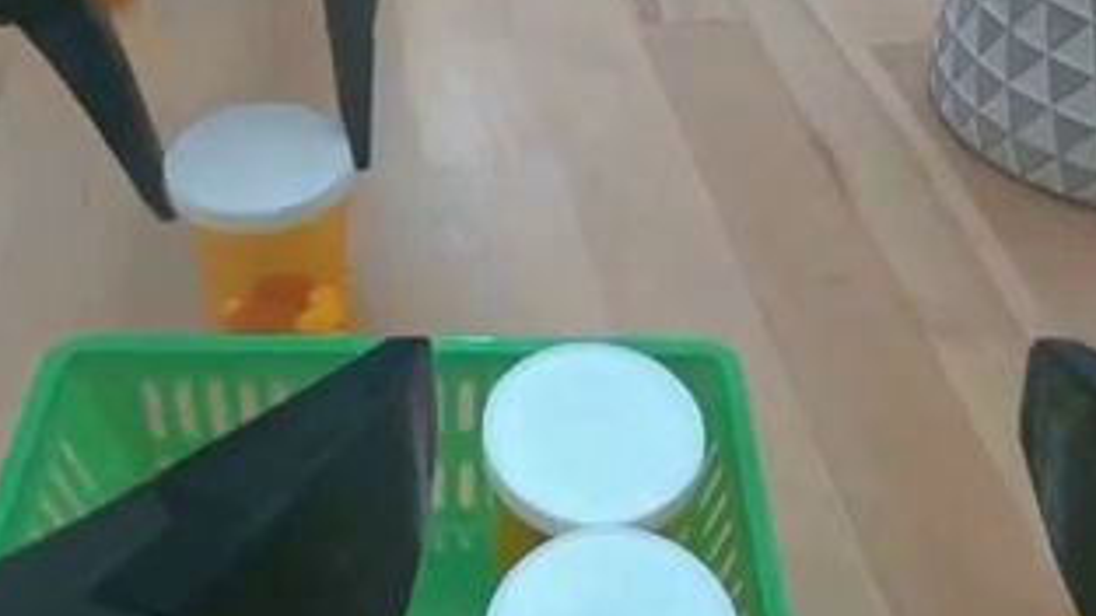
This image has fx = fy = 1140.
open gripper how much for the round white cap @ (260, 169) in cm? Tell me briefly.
4.5 cm

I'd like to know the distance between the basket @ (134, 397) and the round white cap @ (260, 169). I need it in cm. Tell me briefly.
Estimated: 6.3 cm.

